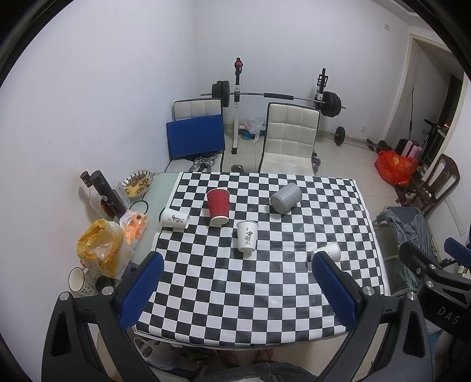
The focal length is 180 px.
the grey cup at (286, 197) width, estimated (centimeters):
8.3
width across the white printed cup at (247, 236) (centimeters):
6.4
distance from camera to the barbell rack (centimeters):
179.9
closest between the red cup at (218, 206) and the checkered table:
checkered table
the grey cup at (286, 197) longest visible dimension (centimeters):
12.8
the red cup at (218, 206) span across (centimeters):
7.6
